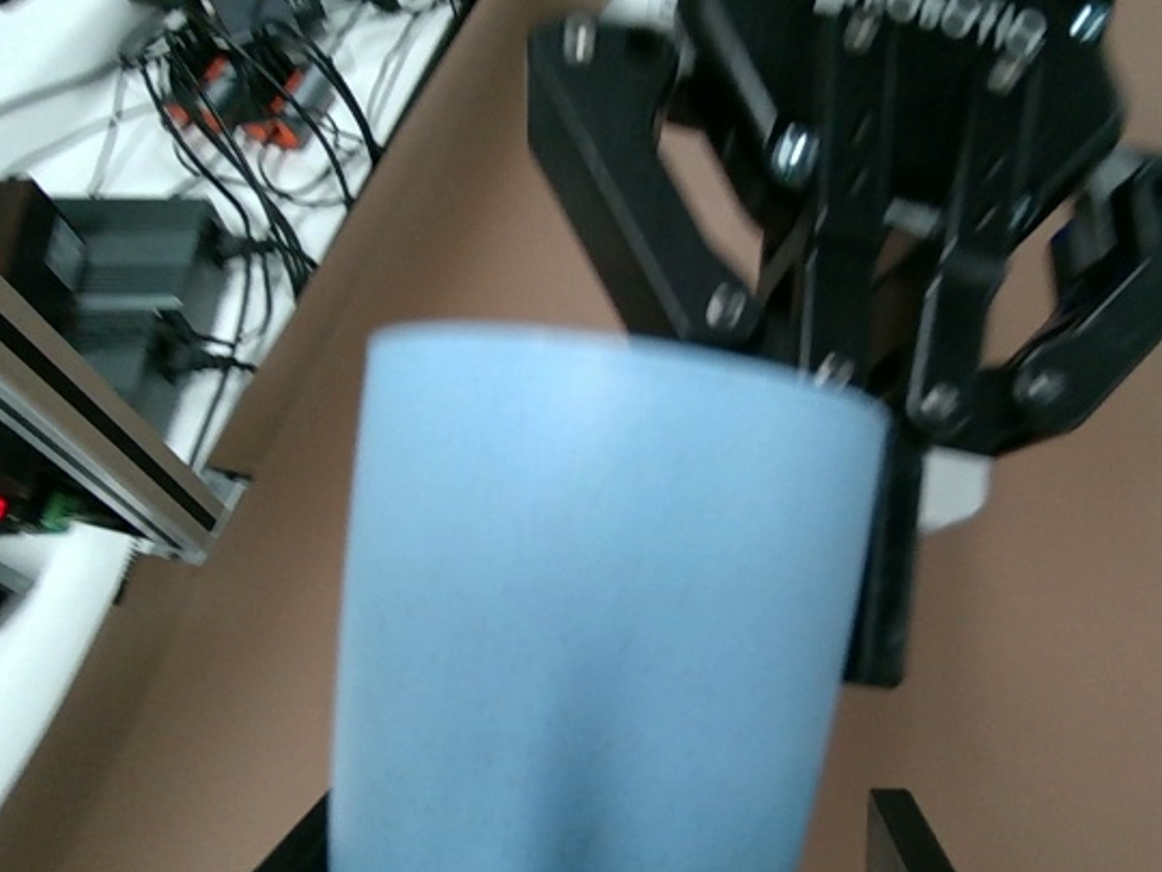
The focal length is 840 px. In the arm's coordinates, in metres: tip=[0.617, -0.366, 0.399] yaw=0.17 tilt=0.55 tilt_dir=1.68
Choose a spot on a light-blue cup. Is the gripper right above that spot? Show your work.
Light-blue cup: at (607, 547)
Where the gripper would land: (625, 802)
Offset right in the image: about 0.001 m
Offset up in the image: about 0.014 m
Image right, in the arm's axes = (cos(yaw), sin(yaw)) = (cos(0.17), sin(0.17)) = (0.986, 0.169)
Image up, in the arm's axes = (-sin(yaw), cos(yaw)) = (-0.169, 0.986)
Move = offset right * image right + offset up * image up = 0.001 * (0.986, 0.169) + 0.014 * (-0.169, 0.986) = (-0.001, 0.014) m
Goal = tip + move = (0.617, -0.366) + (-0.001, 0.014) = (0.616, -0.352) m
Length of the move = sqrt((-0.001)^2 + 0.014^2) = 0.014 m
Lined up (within 0.02 m)? 0.014 < 0.02, so yes
